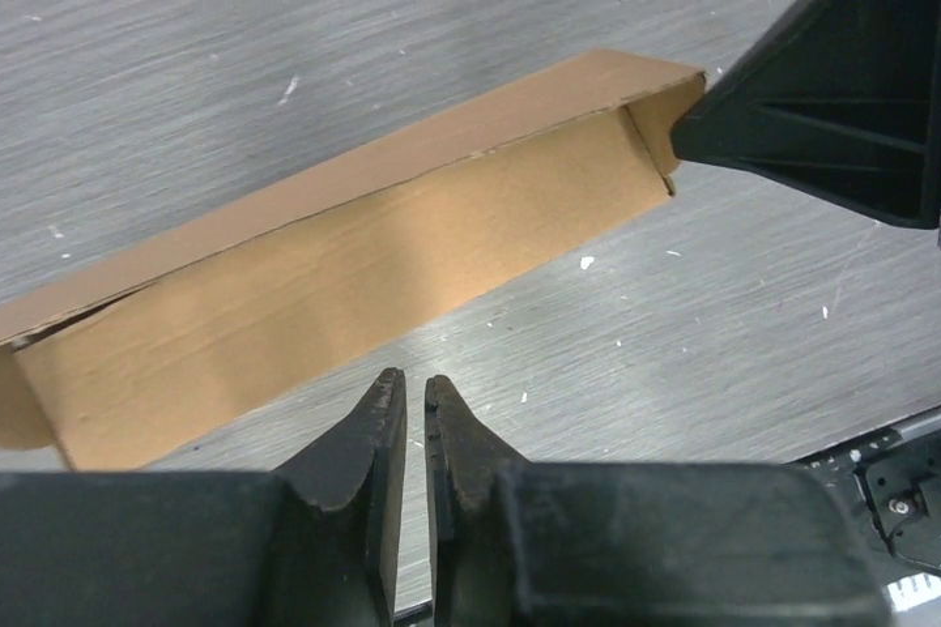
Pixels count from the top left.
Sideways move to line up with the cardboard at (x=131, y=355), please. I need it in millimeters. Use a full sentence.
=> Centering the tool tip on the cardboard at (x=131, y=355) calls for a sideways translation of 110 mm left.
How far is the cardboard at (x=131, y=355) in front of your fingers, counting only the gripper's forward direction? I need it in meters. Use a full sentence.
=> In the gripper's forward direction, the gap from the tips to the cardboard at (x=131, y=355) measures 0.046 m.
